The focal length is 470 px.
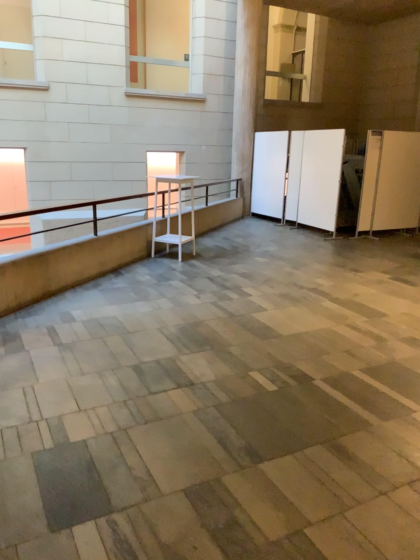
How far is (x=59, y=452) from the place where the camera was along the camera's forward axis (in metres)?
2.50

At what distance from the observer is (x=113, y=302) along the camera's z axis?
4.82 metres

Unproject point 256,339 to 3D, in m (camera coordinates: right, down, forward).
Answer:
(0.41, 0.57, 4.08)

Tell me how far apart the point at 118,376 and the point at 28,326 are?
1.31m

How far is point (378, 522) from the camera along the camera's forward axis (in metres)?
2.09

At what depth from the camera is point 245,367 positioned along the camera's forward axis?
3557 millimetres

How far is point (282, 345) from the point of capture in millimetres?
3959

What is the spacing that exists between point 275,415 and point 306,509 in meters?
0.79

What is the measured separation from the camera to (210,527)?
205 centimetres

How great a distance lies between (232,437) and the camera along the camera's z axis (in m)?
2.68

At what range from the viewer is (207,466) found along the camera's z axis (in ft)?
7.99

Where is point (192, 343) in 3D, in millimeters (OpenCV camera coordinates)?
(-141, 589, 3949)

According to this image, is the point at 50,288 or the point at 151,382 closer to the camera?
the point at 151,382

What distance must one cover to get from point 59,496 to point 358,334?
2.93m

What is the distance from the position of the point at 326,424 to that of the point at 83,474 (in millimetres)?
1438

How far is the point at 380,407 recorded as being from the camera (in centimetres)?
304

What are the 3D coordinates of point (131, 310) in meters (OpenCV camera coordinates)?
(-0.77, 0.36, 4.61)

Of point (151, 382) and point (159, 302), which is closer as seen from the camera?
point (151, 382)

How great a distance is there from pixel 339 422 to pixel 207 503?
107cm

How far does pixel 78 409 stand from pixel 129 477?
2.41ft
